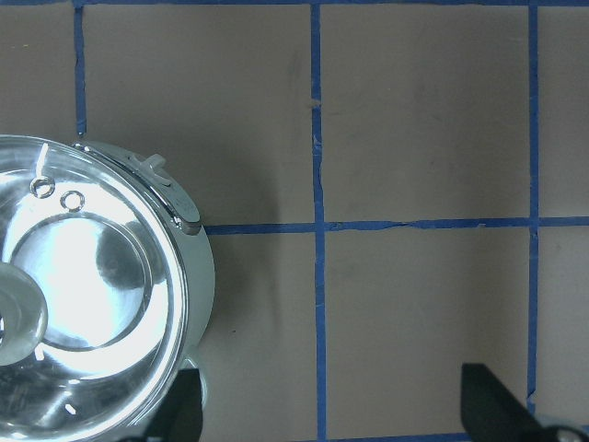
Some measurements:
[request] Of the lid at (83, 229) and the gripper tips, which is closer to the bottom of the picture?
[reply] the gripper tips
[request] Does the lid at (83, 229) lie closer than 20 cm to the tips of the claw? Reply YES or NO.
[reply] NO
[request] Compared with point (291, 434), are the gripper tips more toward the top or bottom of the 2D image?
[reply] top
